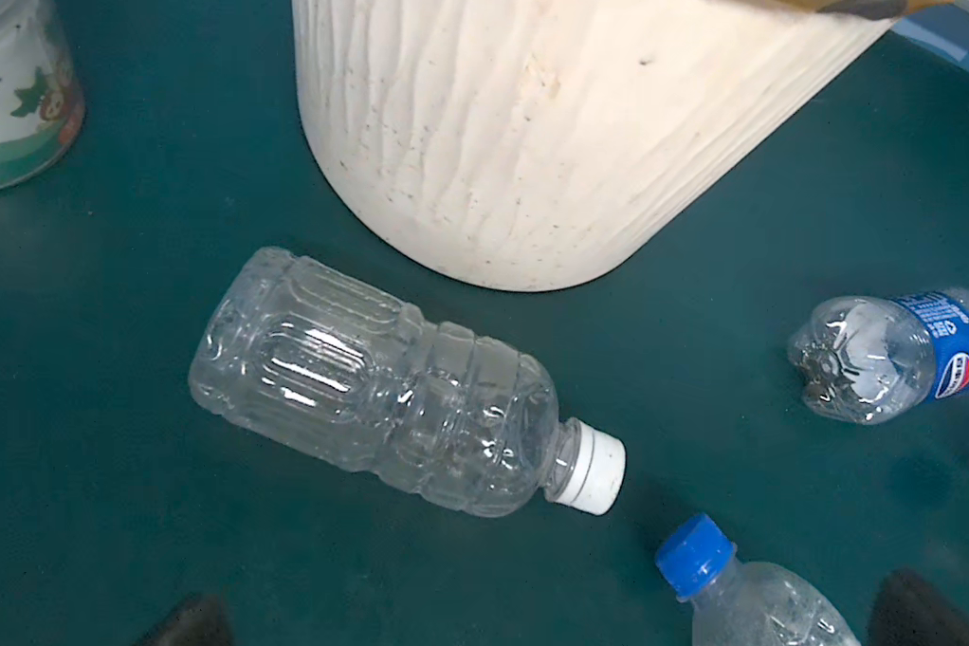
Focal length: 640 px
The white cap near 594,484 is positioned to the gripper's right.
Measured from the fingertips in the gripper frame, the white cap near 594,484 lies 0.020 m right, 0.102 m down and 0.115 m forward.
